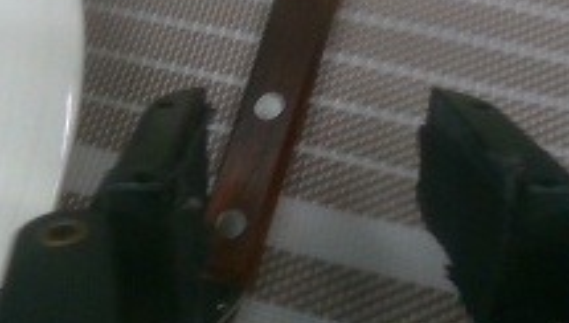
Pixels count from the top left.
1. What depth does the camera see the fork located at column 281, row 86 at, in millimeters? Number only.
129
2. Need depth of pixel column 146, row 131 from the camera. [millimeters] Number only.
85
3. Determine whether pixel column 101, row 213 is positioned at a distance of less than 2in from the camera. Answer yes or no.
No.
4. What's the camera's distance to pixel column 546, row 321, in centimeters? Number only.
8.0
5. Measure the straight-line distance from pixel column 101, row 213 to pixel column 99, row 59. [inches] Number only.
3.2
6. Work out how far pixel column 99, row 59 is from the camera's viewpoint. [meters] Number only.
0.142
